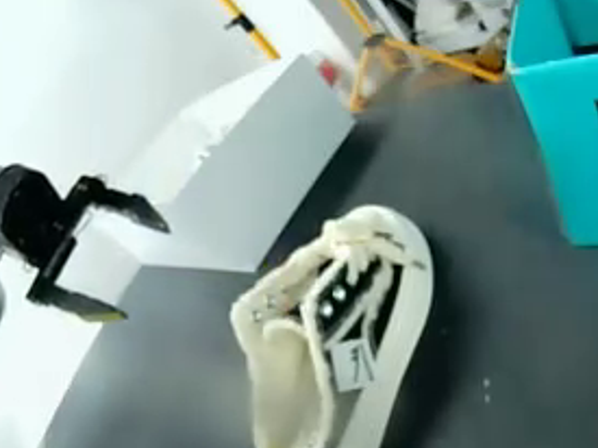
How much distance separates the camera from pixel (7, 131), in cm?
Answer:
Looks like 145.5 cm.
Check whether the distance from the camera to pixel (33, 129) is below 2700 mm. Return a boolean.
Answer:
true
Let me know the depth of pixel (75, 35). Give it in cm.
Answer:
About 161.6 cm from the camera.
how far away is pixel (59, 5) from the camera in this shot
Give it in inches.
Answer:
It's about 61.7 in away.
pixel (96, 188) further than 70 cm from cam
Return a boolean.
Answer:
false
